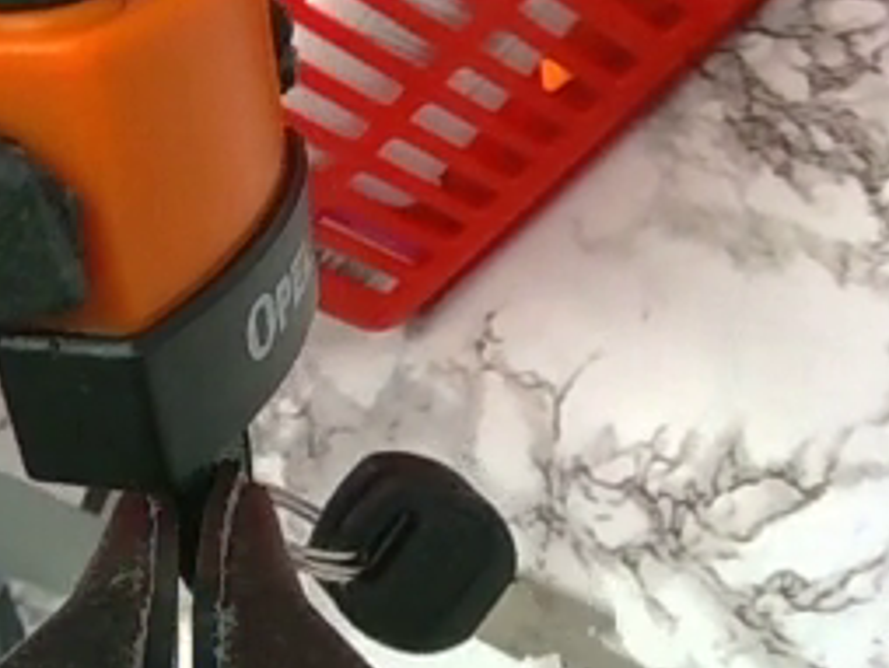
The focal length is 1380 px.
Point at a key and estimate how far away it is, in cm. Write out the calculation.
Location: (428, 543)
Edges: (342, 483), (480, 622)
Size in the image = √((480 - 342)² + (622 - 483)²) = 196 px
Actual size ≈ 2.5 cm
Depth = focal length · actual size / size in the image = 1380 · 2.5 / 196 = 17.6 cm
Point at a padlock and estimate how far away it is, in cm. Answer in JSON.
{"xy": [124, 50], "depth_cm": 10.8}
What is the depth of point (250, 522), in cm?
13.2
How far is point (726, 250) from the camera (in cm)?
35.3
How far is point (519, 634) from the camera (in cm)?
34.8
